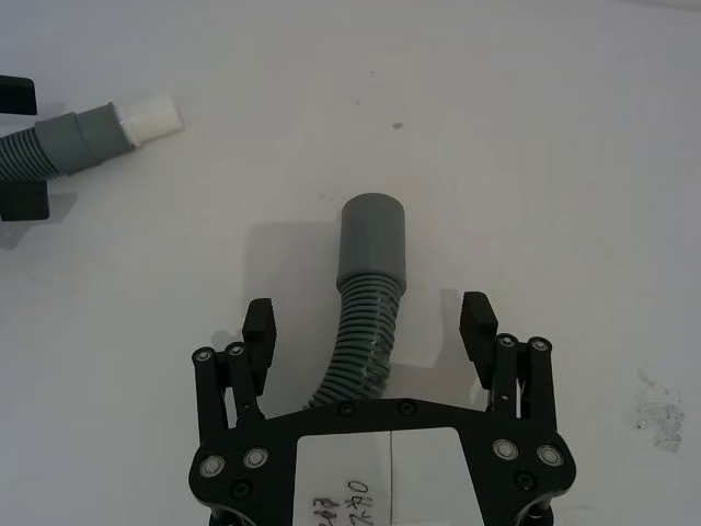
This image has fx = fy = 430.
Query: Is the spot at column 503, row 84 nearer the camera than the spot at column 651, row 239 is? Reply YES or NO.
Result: NO
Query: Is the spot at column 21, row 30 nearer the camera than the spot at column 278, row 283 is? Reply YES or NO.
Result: NO
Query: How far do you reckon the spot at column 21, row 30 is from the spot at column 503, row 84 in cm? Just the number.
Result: 28.2
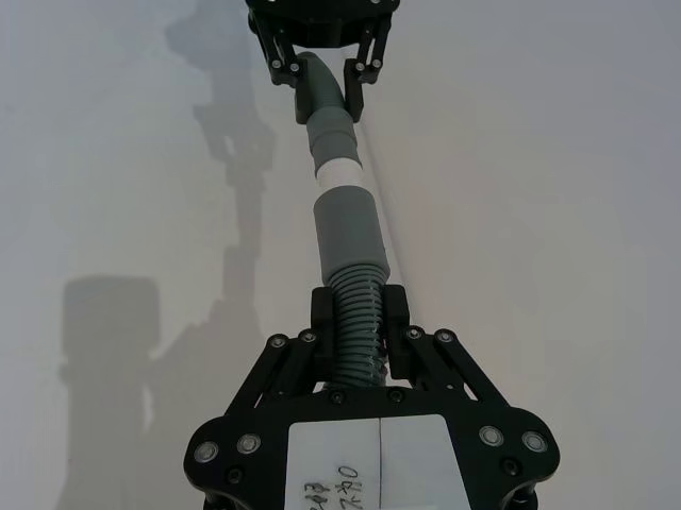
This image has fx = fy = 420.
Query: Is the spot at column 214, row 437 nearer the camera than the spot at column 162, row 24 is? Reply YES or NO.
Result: YES
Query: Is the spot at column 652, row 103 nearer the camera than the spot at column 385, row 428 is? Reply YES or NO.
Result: NO
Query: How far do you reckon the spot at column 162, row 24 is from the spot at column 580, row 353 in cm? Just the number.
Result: 55.1
